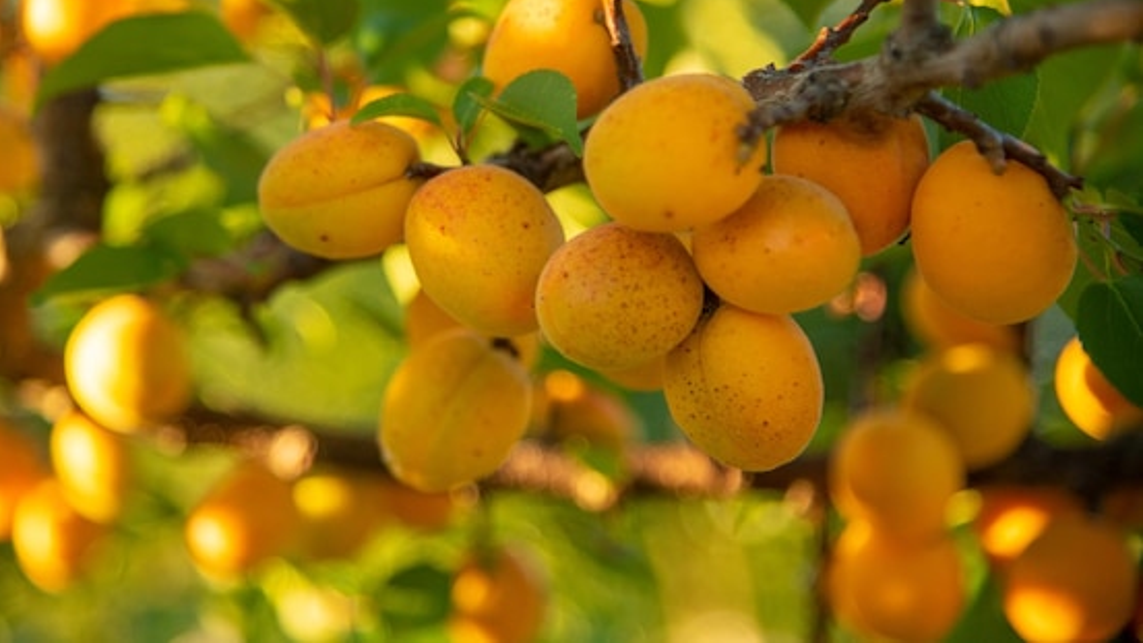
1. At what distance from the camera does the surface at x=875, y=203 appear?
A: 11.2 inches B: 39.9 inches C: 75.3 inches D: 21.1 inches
D
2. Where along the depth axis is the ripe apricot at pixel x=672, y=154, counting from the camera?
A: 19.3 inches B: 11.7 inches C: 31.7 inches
A
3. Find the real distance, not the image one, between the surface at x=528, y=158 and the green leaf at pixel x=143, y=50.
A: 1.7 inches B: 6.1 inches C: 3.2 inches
B
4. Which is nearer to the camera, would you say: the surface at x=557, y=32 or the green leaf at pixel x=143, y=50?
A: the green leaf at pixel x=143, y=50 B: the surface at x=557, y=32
B
